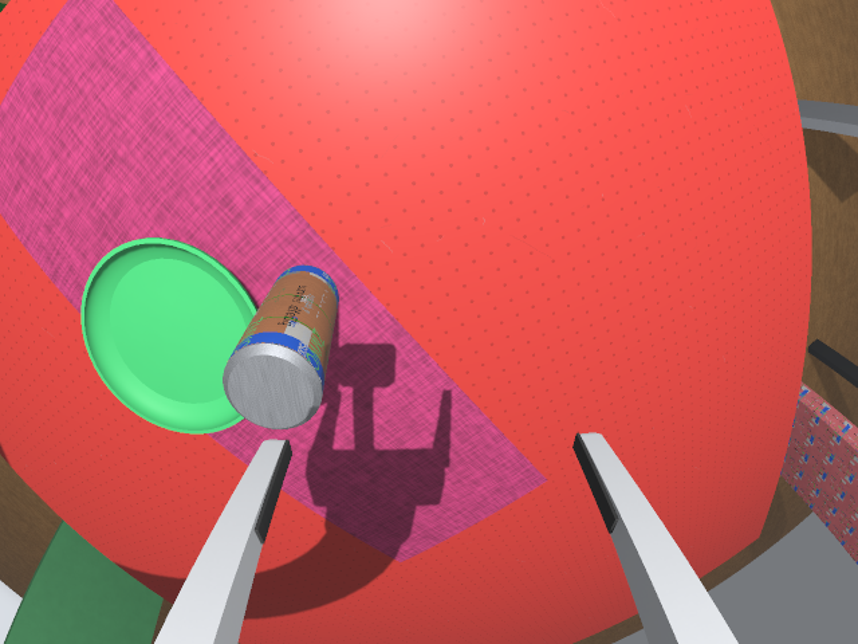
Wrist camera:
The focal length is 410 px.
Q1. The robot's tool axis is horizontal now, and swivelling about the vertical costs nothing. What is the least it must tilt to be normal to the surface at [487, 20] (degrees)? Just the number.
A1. 90

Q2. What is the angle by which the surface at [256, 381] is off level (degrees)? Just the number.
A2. 0

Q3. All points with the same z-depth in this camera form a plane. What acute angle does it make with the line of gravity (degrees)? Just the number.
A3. 64

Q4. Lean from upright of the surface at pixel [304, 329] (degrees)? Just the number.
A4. 0

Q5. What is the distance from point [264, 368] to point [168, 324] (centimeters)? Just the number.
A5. 18

